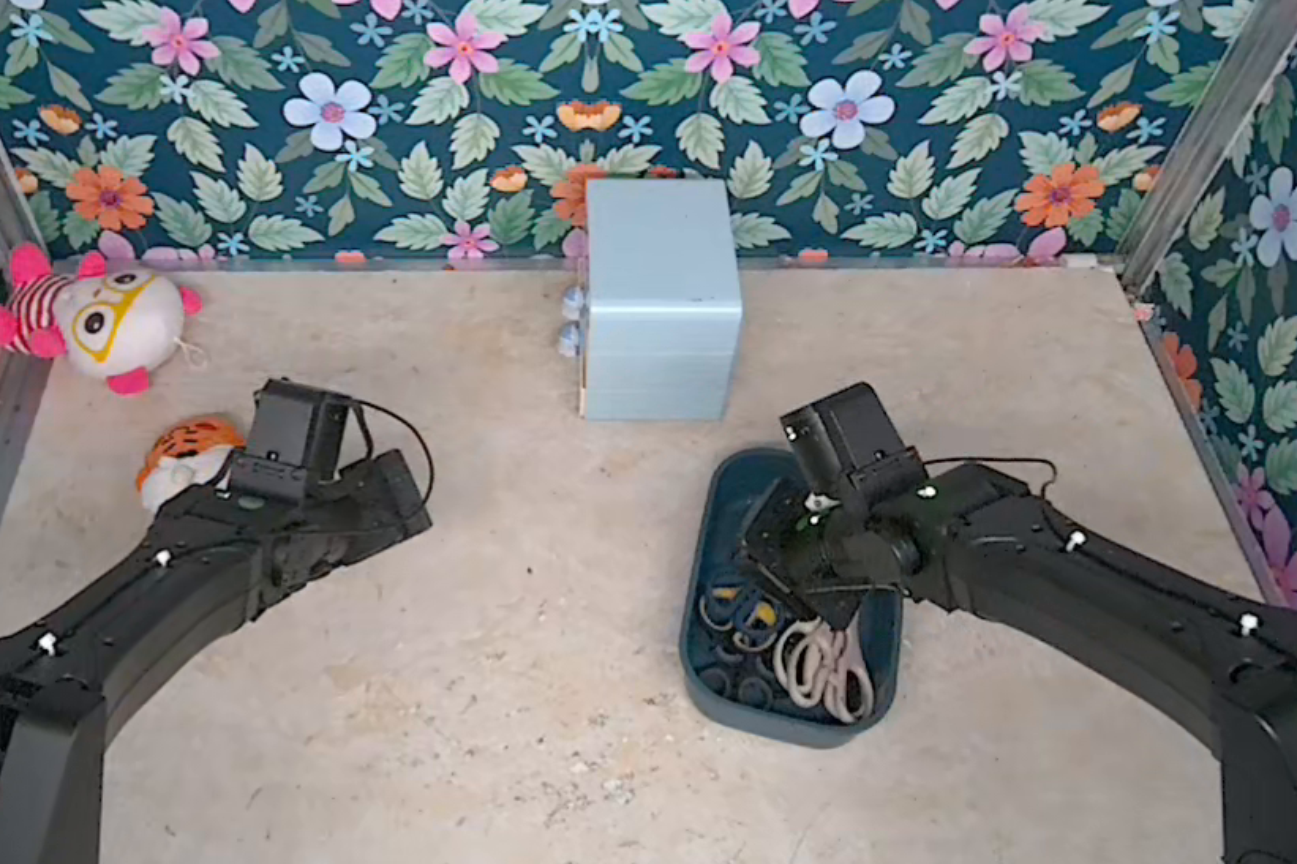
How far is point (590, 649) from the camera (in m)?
0.958
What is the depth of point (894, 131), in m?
1.152
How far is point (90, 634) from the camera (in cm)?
52.6
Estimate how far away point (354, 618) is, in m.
0.981
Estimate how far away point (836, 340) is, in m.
1.179
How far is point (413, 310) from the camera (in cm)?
120.0
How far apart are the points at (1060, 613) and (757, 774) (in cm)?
37.7
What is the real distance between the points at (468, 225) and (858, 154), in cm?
40.7
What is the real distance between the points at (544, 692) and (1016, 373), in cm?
57.8
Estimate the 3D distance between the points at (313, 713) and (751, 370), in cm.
52.9
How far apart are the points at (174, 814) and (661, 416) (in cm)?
53.5
